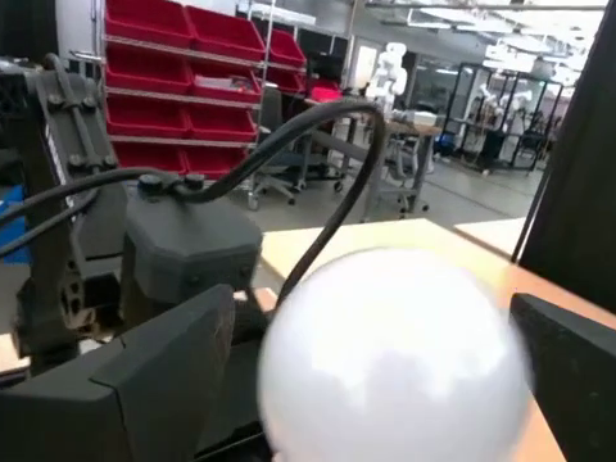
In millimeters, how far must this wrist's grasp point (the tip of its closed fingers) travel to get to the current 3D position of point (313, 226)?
3187

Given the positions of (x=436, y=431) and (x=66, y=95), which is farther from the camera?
(x=66, y=95)

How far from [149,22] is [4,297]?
1.972m

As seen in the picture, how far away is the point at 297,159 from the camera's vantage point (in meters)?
3.966

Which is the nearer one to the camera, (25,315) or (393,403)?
(393,403)

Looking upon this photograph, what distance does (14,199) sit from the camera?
1.841 meters

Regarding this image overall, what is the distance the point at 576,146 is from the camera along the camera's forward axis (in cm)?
113.2

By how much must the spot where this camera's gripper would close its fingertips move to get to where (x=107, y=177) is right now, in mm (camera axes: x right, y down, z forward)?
(-135, -50, 142)

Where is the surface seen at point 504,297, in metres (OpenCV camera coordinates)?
(0.491, 0.165, 0.999)

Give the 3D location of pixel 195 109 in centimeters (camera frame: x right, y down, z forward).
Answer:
(-85.0, -92.5, 321.9)

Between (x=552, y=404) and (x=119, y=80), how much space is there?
3.212m

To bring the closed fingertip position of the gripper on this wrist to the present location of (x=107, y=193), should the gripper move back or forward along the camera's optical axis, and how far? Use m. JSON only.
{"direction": "forward", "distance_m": 0.162}

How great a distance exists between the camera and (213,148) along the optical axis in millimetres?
3373

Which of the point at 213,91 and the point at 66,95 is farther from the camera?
the point at 213,91

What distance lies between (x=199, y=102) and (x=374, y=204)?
161.2 centimetres

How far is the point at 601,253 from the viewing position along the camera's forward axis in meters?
1.075

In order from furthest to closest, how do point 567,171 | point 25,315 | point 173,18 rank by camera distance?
1. point 173,18
2. point 567,171
3. point 25,315

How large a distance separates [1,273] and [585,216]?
2.560 meters

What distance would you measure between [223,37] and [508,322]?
3.465m

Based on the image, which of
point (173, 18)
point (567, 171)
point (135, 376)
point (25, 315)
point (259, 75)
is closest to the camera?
point (135, 376)

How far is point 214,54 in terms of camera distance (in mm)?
3077

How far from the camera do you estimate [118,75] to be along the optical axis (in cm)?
281.2

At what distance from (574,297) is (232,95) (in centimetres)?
282.8

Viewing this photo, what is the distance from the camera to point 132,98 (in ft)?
9.686

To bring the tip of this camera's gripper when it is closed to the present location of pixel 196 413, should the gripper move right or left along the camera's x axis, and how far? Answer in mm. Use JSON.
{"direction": "left", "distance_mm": 40}

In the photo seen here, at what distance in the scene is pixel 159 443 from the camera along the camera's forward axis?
2.87 inches

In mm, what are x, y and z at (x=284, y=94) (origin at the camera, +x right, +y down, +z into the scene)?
(-210, -1247, 3807)
